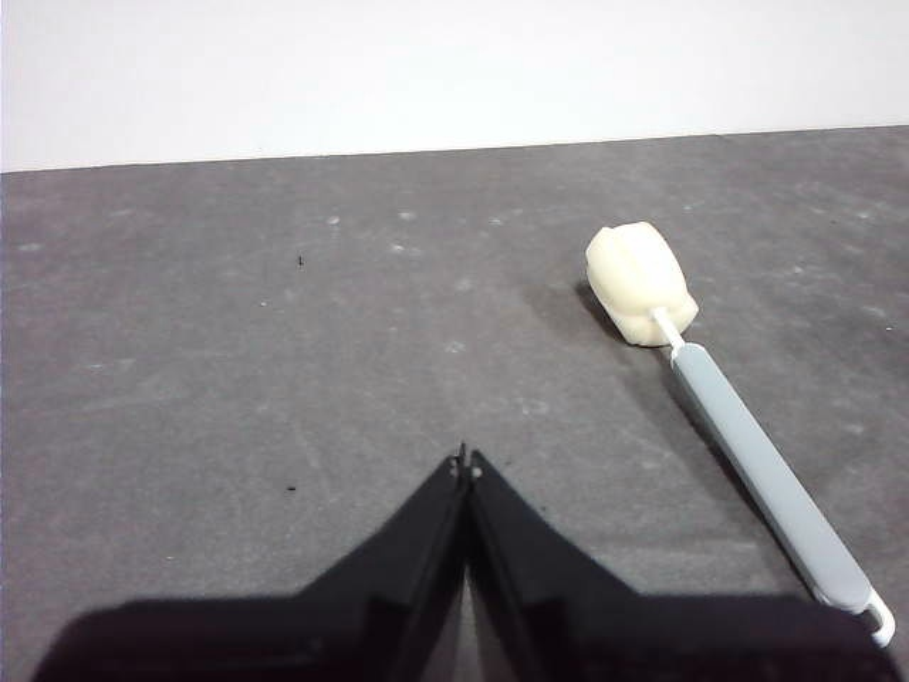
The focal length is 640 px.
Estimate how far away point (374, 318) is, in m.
0.424
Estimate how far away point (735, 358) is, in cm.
38.7
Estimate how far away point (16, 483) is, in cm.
29.3
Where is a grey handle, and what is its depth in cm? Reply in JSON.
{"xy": [813, 543], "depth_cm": 25.2}
